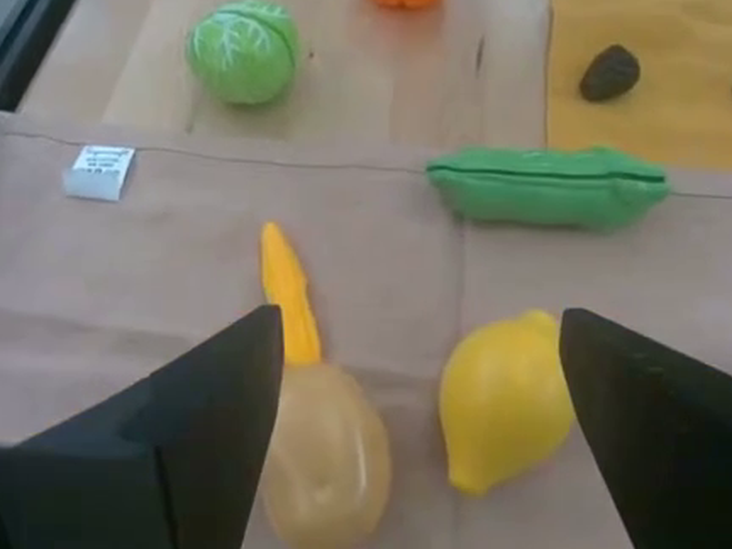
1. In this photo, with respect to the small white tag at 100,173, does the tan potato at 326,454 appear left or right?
right
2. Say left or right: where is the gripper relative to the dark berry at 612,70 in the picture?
left
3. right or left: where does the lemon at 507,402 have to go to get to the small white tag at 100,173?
left
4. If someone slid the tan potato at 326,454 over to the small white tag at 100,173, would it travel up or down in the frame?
up
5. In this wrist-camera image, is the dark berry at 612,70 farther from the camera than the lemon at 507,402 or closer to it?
farther
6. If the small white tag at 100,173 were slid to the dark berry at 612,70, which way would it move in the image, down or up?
up
